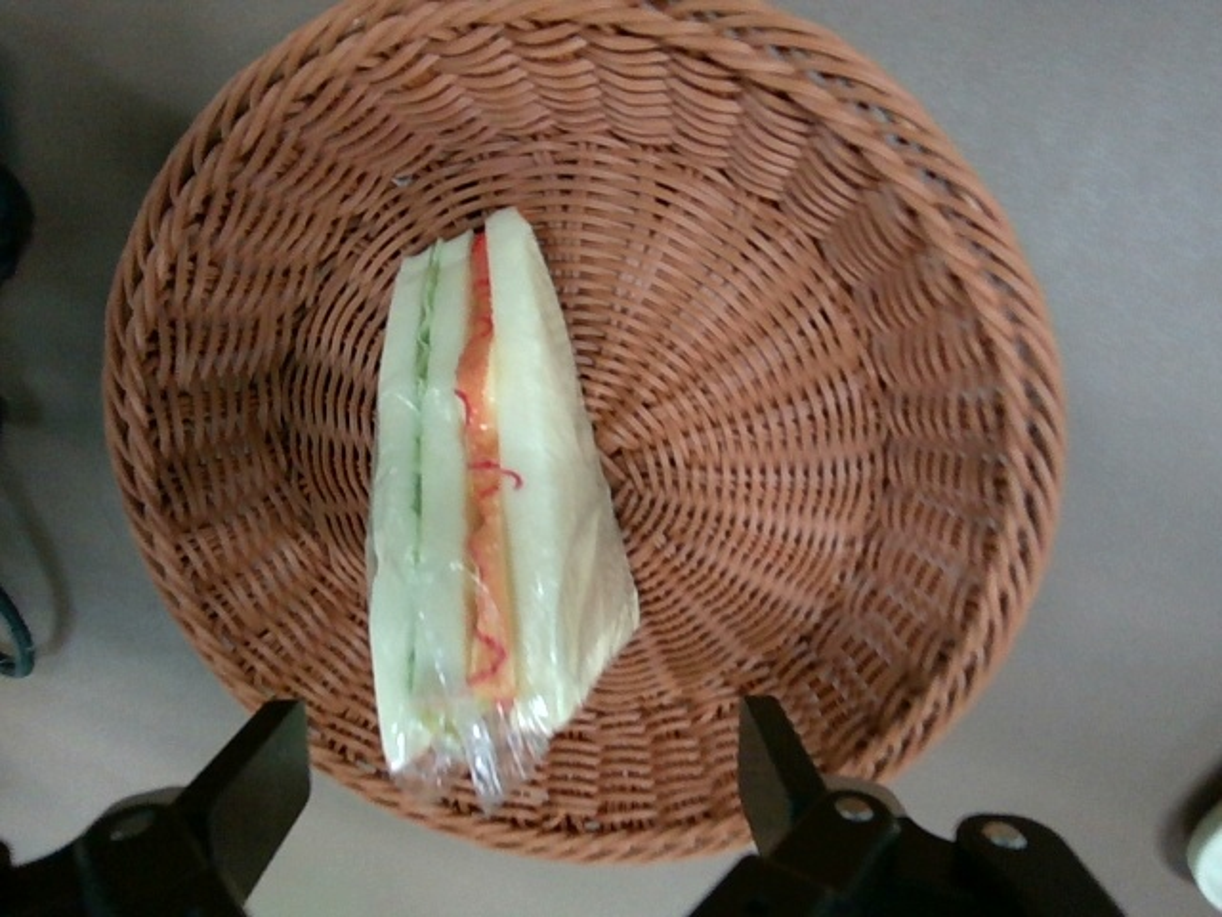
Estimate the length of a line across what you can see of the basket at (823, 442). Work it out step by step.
True size ≈ 28.4 cm
Edges: (109, 430), (1060, 430)
Size in the image = 1060 − 109 = 951 px
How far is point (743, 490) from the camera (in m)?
0.255
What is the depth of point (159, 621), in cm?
33.3
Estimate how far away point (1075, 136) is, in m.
0.223
